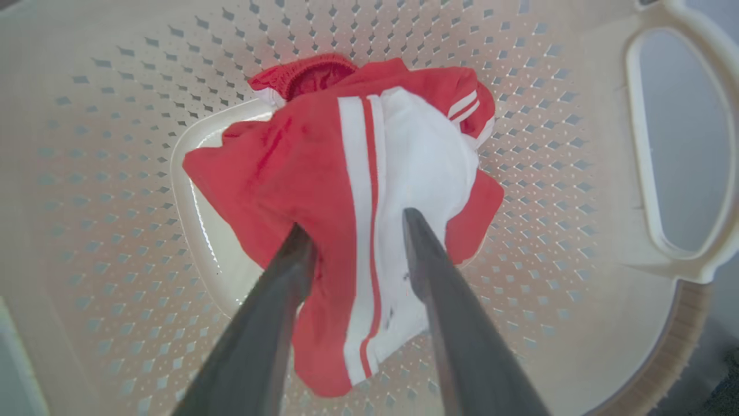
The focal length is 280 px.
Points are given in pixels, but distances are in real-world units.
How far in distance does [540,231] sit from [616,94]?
104 millimetres

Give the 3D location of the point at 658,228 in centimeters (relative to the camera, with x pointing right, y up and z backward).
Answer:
(14.1, -1.3, -13.1)

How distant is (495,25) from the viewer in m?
0.16

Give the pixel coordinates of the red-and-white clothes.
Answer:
(312,156)

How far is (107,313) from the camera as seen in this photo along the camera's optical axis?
0.14m

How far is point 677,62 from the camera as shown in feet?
0.81

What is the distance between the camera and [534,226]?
0.700 feet

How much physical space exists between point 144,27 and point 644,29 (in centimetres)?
22.0

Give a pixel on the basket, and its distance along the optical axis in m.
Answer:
(104, 115), 0.144 m

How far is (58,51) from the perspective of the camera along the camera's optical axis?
0.358 ft

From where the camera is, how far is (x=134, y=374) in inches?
5.63

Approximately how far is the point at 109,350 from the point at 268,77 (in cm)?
18.4

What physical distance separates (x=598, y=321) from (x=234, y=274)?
259 millimetres

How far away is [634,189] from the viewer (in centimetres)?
13.9

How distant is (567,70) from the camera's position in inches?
6.14

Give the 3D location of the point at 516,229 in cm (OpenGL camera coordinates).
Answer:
(12.1, -2.3, -23.0)

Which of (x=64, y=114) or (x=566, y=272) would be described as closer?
(x=64, y=114)

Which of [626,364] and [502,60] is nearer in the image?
[626,364]

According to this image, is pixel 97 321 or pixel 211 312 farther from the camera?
pixel 211 312
